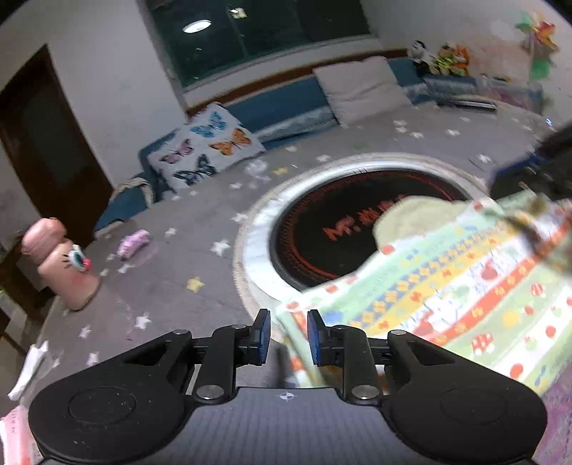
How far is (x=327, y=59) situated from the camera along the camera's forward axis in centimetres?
204.1

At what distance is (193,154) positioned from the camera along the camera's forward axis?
56.14 inches

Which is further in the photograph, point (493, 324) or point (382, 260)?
point (382, 260)

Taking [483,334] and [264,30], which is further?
[264,30]

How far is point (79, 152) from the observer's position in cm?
159.7

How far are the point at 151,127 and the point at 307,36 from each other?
176.1cm

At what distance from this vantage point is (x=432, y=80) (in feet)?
4.966

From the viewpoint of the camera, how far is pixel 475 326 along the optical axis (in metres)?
0.128

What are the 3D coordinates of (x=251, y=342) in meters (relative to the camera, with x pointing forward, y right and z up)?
(0.103, -0.015, -0.037)

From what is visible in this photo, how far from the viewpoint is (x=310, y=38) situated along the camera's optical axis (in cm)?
202.1

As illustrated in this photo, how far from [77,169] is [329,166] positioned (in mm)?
2340

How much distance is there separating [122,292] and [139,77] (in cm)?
185.5

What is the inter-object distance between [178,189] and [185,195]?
97.4 centimetres

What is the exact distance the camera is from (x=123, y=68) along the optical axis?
4.183ft

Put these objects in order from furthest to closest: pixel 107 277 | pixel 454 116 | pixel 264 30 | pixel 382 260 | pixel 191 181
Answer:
pixel 264 30 > pixel 191 181 > pixel 454 116 > pixel 107 277 > pixel 382 260

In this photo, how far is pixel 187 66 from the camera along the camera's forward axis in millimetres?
1939

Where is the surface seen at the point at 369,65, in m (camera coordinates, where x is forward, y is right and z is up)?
(1.501, 0.579, 1.331)

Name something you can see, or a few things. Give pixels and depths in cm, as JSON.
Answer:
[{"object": "garment", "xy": [465, 293], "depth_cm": 14.5}]
